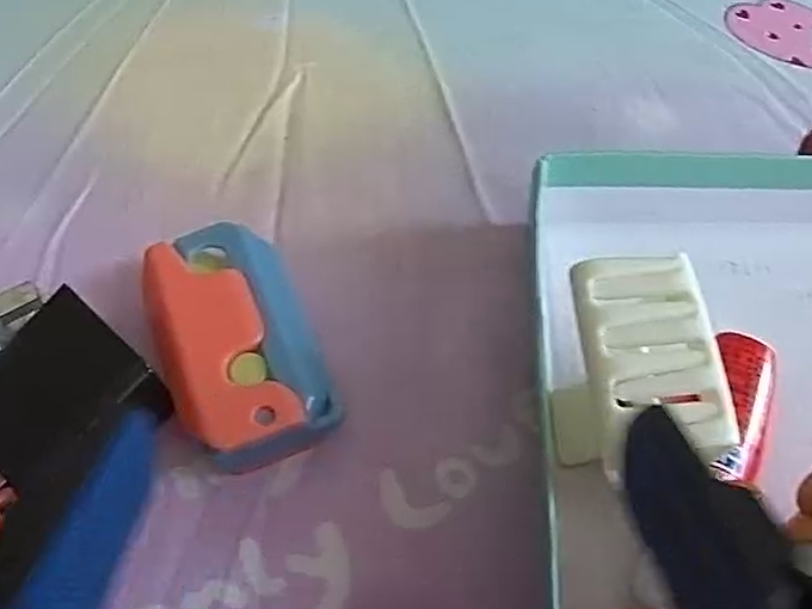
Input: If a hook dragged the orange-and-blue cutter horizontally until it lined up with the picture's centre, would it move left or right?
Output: right
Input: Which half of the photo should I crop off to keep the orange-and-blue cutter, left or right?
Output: right
